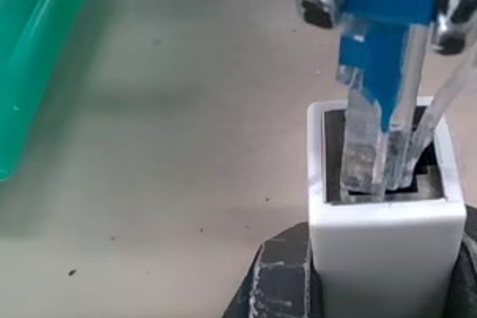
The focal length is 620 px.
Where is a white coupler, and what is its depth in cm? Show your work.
Position in the image: (383, 247)
Edge pixels: (310, 231), (463, 231)
Apparent span = 463 - 310 = 153 px
Real span ~ 1.8 cm
Depth = focal length * real span / apparent span = 620 * 1.8 / 153 = 7.3 cm
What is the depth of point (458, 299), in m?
0.076
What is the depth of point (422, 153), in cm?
7.8
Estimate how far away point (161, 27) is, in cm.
14.3
